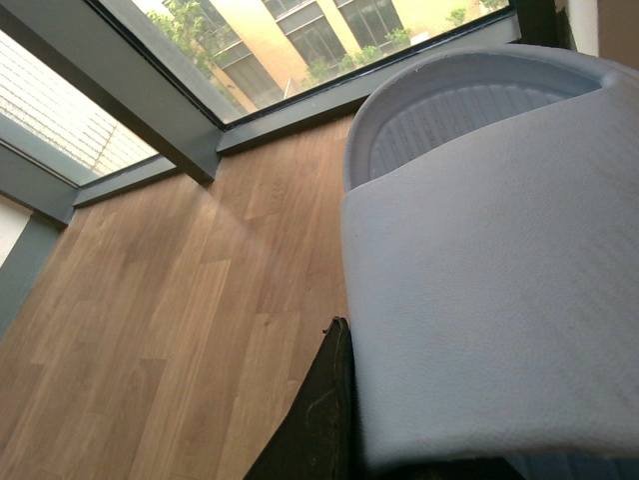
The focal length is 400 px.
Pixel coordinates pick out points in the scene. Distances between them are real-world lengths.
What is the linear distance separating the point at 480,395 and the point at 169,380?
3.214 ft

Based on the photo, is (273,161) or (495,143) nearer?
(495,143)

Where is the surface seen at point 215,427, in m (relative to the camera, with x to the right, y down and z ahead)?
(-0.203, 0.359, 0.780)

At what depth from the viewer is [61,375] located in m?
1.199

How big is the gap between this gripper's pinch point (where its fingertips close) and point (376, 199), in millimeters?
33

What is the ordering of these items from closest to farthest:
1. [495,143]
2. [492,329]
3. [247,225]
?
1. [492,329]
2. [495,143]
3. [247,225]

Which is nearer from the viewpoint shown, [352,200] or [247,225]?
[352,200]

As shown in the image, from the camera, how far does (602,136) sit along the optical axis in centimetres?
7.8

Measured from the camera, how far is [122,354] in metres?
1.076

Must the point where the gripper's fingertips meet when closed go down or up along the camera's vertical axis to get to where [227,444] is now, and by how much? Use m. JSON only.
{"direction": "down", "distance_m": 0.353}

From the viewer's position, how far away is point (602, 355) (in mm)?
60

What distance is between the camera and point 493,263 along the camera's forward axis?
7.0 centimetres

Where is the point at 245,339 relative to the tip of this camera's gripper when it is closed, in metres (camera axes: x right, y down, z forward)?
(-0.166, 0.181, 0.752)

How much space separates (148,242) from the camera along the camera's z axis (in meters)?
1.327

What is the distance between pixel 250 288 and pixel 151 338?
33.3 cm

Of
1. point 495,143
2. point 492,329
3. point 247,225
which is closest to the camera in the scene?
point 492,329

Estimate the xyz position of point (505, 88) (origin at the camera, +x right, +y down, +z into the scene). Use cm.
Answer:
(5.4, -4.5, 11.4)

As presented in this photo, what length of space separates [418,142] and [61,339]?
1531 mm

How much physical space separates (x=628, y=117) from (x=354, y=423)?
8.1 cm

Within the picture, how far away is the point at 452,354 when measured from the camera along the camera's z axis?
0.067m

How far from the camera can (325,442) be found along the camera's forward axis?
6.0 cm

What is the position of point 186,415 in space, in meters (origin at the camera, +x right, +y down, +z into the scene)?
(-0.279, 0.361, 0.838)

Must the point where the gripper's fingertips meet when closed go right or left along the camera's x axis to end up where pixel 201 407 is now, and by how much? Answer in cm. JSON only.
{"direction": "left", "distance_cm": 25.3}

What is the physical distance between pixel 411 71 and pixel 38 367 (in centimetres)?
158.8

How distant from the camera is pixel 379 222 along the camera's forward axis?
0.093m

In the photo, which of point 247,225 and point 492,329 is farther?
point 247,225

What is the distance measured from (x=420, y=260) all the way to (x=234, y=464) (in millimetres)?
765
